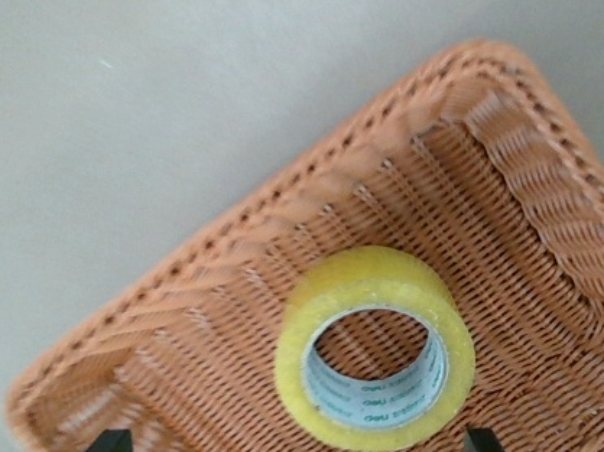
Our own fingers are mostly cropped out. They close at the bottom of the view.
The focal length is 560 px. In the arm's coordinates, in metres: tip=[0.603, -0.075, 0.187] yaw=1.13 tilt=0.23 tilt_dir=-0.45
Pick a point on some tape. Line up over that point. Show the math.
Tape: at (360, 279)
Spot straight below the gripper: (318, 235)
Gap right in the image ≈ 0.023 m
Gap up in the image ≈ -0.009 m
Image right, in the arm's axes = (cos(yaw), sin(yaw)) = (cos(1.13), sin(1.13)) = (0.427, 0.904)
Image up, in the arm's axes = (-sin(yaw), cos(yaw)) = (-0.904, 0.427)
Move = gap right × image right + gap up × image up = 0.023 × (0.427, 0.904) + (-0.009) × (-0.904, 0.427) = (0.018, 0.017) m
Target = tip + move = (0.603, -0.075) + (0.018, 0.017) = (0.621, -0.058) m
Length of the move = √(0.018² + 0.017²) = 0.025 m
Lined up before the move (within 0.02 m)? 0.025 ≥ 0.02, so no
